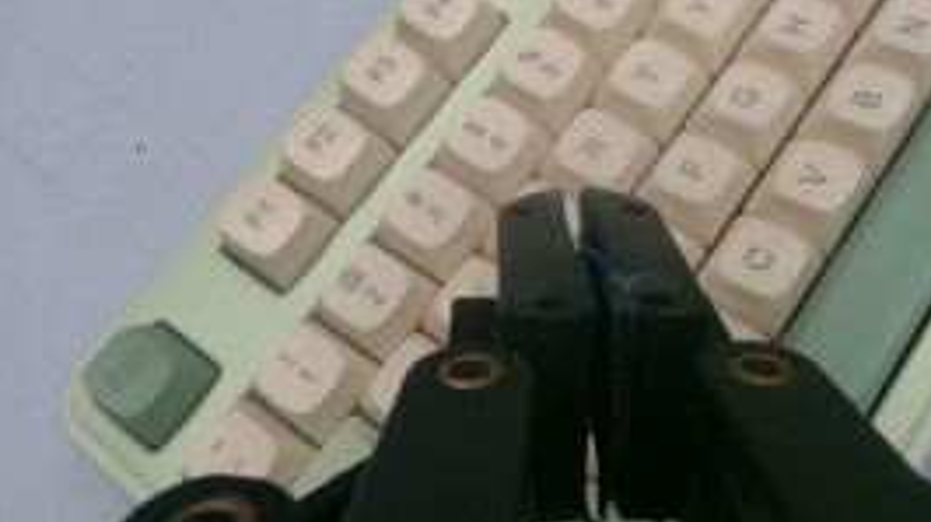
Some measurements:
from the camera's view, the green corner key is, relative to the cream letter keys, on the left.
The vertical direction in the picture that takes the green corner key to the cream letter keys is up.
